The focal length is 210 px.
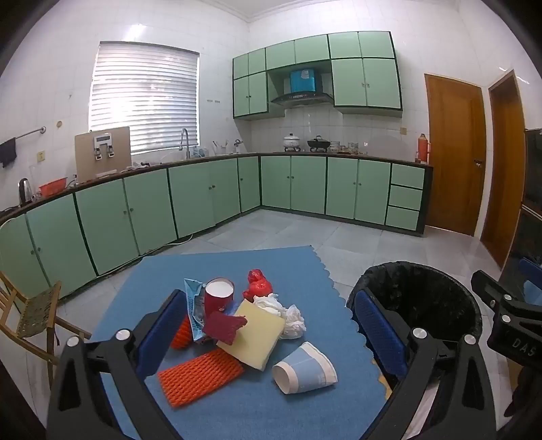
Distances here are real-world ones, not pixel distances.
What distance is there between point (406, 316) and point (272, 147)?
2.964 meters

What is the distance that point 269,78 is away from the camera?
2.262 m

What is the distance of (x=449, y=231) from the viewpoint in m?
1.914

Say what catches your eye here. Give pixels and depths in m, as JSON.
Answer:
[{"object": "blue scallop-edged mat", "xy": [298, 267], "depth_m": 0.551}, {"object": "red paper cup", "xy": [219, 296], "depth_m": 0.324}, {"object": "pale yellow sponge slab", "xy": [259, 333], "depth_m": 0.281}, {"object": "tipped blue-and-white paper cup", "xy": [305, 372], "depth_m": 0.225}]

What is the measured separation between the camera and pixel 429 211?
81.26 inches

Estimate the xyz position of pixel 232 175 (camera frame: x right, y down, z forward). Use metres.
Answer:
(-0.438, -0.626, 2.278)

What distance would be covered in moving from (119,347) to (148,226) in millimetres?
1789

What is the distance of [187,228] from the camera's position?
1.907m

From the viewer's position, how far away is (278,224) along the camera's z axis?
2.290 meters

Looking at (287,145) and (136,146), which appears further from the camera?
(287,145)

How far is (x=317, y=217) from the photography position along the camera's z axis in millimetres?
2460

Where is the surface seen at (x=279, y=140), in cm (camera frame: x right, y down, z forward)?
(11.7, -134.6, 290.3)

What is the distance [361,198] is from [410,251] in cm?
78.9

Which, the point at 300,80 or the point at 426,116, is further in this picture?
the point at 300,80

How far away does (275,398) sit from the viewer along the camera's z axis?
0.223m

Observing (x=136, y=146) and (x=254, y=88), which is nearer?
(x=136, y=146)

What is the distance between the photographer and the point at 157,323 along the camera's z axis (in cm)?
8.1

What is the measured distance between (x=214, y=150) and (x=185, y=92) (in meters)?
0.904
